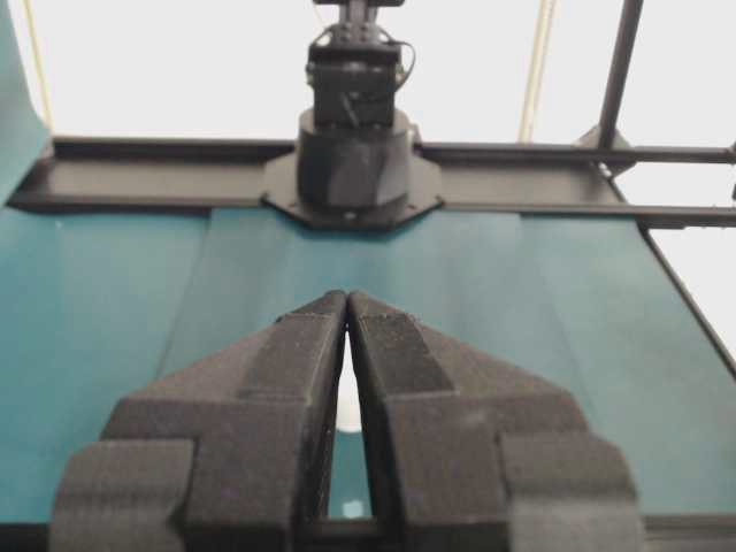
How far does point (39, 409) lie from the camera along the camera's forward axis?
522mm

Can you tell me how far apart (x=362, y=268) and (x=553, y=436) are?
60.9cm

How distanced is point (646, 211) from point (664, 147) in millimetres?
187

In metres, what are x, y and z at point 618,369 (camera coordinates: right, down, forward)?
(0.207, 0.077, 0.574)

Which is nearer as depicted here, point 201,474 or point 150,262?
point 201,474

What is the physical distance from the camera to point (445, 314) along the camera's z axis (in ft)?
2.058

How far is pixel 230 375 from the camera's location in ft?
0.339

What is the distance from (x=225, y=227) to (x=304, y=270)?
12.1 centimetres

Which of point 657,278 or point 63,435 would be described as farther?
point 657,278

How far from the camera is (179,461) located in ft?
0.270

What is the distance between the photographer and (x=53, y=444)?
49.1cm

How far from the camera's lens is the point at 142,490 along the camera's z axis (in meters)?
0.077

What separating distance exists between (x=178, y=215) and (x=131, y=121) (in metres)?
0.339

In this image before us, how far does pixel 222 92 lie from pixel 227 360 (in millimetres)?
980

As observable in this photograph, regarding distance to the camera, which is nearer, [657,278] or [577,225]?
[657,278]

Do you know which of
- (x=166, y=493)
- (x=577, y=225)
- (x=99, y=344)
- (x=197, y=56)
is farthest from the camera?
(x=197, y=56)

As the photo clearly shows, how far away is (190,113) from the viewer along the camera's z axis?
1.052 m

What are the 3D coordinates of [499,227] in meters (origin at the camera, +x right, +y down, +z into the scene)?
(0.152, -0.046, 0.768)

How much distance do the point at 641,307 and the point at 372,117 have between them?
314 mm

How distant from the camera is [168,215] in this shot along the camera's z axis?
0.785 metres

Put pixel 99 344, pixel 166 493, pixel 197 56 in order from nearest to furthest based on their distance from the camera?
pixel 166 493, pixel 99 344, pixel 197 56

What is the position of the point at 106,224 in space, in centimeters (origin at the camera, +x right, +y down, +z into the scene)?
(-26.1, -4.9, 76.7)

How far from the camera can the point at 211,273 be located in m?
0.678
